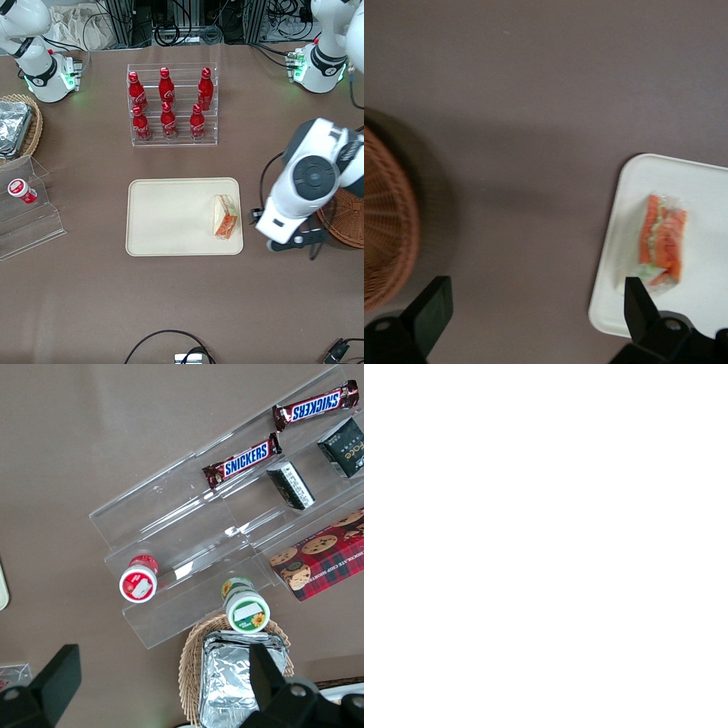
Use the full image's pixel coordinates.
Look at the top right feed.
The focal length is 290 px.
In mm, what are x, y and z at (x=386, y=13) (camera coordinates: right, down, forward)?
(-189, -201, 362)

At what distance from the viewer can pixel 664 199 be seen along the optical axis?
14.59 inches

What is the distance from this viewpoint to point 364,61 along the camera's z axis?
0.38 meters

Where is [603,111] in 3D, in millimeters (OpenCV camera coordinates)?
(70, -87, 357)

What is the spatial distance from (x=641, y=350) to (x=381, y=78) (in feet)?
1.37

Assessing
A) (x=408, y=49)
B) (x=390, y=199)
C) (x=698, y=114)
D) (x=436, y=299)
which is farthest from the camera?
(x=390, y=199)

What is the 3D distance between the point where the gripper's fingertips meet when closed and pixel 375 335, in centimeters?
8.2

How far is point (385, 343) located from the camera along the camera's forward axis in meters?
0.10

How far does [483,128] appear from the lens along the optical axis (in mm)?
380

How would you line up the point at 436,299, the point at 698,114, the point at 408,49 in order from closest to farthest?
the point at 436,299, the point at 698,114, the point at 408,49

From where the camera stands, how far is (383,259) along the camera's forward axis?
16.42 inches

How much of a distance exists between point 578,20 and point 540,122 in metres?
0.12

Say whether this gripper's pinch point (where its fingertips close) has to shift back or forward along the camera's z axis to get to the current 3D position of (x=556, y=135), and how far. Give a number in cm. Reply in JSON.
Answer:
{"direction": "forward", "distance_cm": 20.8}

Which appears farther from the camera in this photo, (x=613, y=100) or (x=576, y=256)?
(x=576, y=256)

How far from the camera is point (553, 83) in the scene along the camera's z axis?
357mm

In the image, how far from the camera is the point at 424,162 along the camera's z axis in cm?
39.9

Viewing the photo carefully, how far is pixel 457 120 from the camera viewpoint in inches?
15.01

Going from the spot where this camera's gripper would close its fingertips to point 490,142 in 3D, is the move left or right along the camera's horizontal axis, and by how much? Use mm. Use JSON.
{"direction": "left", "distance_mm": 68}

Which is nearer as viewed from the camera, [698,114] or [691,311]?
[698,114]

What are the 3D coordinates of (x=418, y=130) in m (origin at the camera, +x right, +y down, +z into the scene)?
(-0.164, -0.066, 0.390)

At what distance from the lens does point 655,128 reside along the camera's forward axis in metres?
0.35

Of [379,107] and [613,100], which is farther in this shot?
[379,107]

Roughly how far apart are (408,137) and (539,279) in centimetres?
26.2

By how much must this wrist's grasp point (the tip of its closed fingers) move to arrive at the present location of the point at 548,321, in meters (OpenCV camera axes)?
(0.007, 0.154, 0.272)

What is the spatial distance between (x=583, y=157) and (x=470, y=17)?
0.21m

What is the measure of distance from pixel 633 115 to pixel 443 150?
0.811 feet

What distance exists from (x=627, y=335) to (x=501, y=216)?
25.4cm
